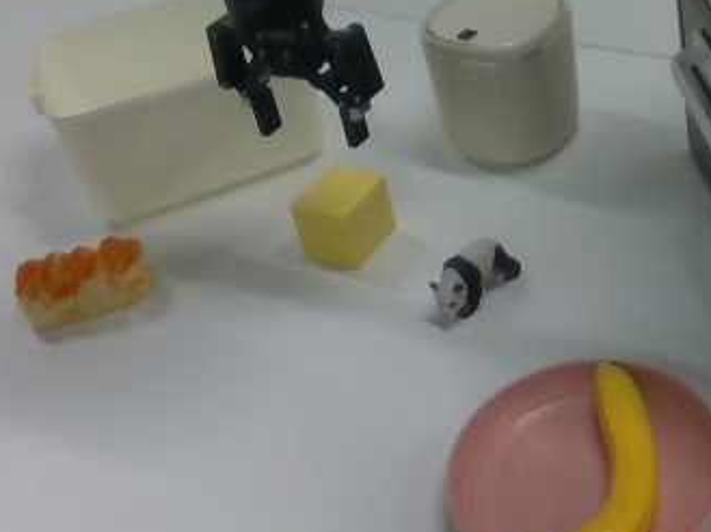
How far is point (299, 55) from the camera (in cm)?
102.4
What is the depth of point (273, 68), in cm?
105.0
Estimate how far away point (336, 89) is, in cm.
102.8
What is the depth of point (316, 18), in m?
1.015
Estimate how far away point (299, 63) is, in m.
1.024
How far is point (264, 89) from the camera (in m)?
1.093
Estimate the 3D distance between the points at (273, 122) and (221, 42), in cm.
8.5
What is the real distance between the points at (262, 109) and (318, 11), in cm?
12.1
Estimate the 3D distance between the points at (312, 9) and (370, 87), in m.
0.075
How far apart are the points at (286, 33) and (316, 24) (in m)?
0.027
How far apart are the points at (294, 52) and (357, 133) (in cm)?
8.2
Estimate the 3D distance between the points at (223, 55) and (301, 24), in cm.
9.5
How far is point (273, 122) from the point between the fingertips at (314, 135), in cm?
4.4
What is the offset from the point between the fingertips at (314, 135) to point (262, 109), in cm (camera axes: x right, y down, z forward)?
-4.4, -2.1, 0.5
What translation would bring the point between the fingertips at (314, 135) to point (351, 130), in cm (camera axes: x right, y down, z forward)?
3.6, -0.4, -3.9
